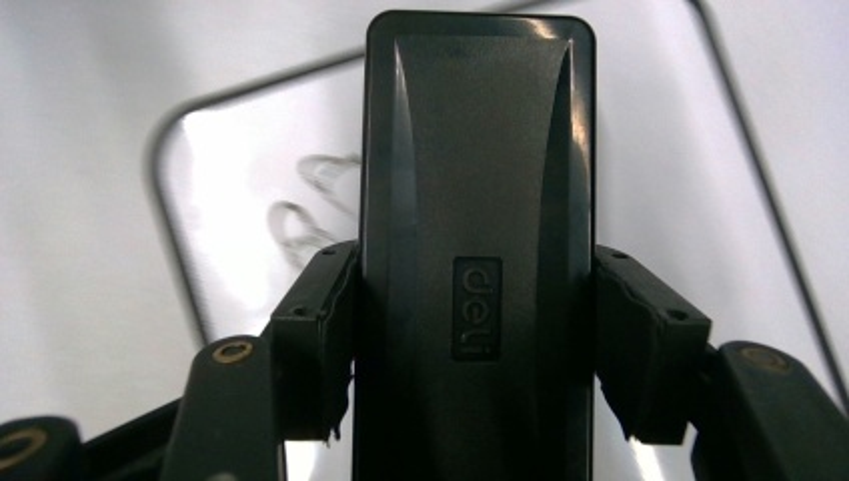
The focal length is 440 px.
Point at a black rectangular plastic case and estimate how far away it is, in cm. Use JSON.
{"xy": [473, 331], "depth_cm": 7.7}
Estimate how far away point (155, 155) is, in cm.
11.8
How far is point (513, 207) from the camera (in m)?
0.079
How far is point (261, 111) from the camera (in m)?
0.119
